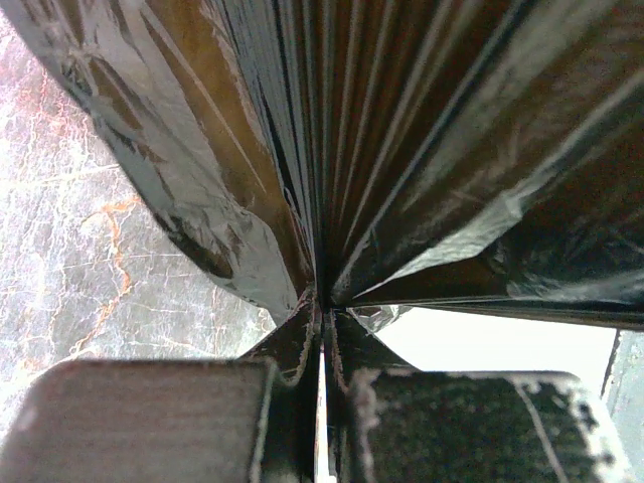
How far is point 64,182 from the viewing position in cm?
17.5

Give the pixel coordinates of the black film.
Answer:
[404, 151]

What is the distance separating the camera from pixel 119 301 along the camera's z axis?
179mm

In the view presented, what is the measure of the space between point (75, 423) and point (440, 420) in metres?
0.029

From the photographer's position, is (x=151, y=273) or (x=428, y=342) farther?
(x=428, y=342)

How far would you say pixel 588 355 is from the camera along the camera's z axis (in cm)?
25.5

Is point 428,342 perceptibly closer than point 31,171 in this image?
No

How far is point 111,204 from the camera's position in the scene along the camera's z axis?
0.180 m

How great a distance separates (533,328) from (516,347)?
1.7 centimetres

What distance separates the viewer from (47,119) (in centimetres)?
17.5

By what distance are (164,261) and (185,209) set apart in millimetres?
26

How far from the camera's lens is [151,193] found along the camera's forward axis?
184 millimetres

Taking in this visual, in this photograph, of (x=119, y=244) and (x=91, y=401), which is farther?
(x=119, y=244)

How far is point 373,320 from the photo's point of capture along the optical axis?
21.0cm

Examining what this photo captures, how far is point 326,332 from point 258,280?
3.57 inches

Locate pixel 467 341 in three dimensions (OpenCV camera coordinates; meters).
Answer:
(0.081, 0.058, 0.229)

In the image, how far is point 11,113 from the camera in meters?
0.171

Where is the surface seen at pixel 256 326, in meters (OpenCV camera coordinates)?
(-0.036, 0.042, 0.196)
